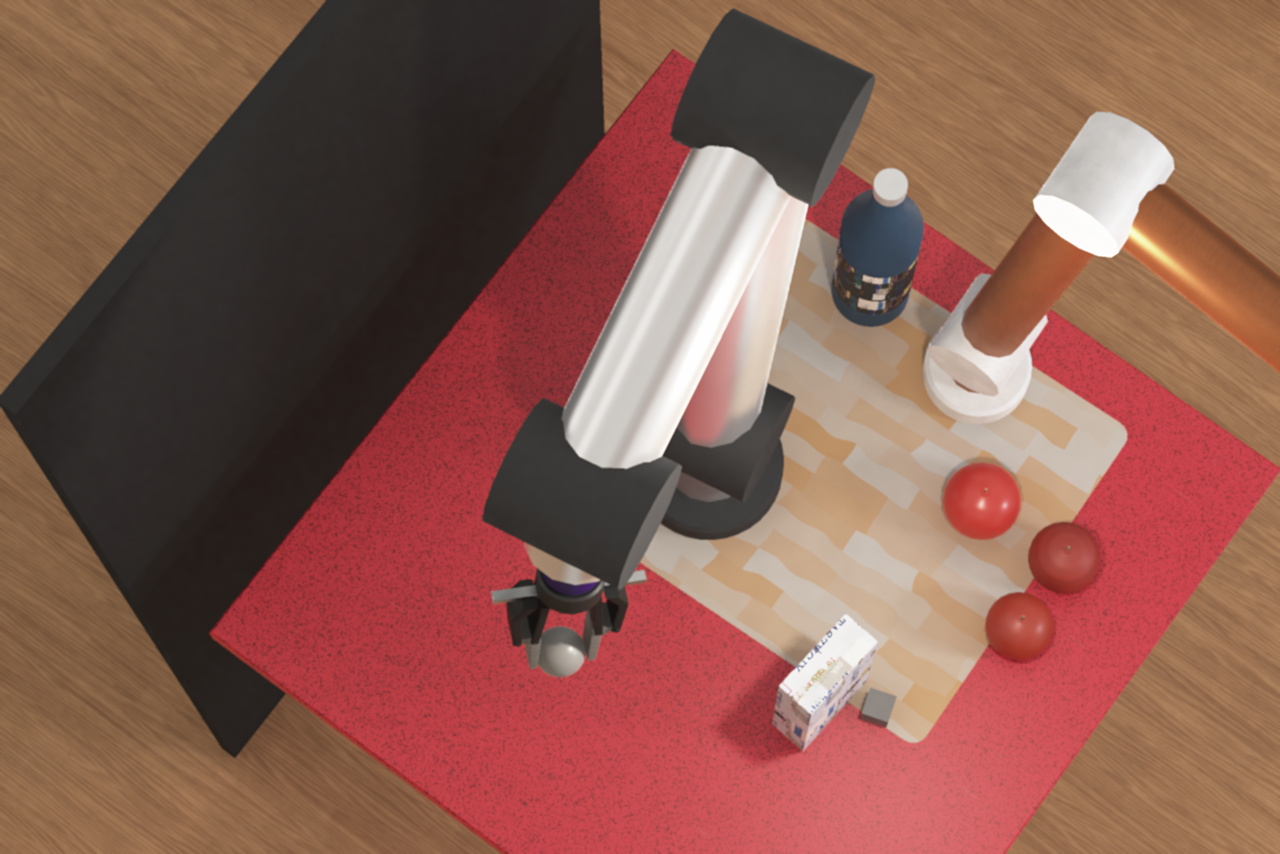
[INFO] depth reading for the bottle located at (877, 252): 3.2 meters
[INFO] the box located at (824, 682) z distance from camera: 3.1 meters
[INFO] the surface at (899, 609) depth estimate: 3.3 meters
